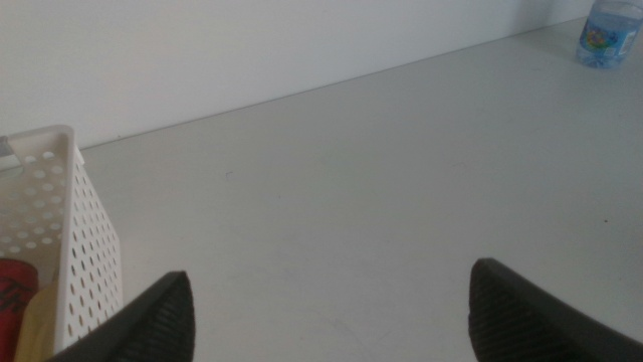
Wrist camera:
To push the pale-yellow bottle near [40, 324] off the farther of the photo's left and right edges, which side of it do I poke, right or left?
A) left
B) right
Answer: A) left
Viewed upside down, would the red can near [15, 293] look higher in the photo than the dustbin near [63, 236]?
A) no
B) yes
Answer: B) yes
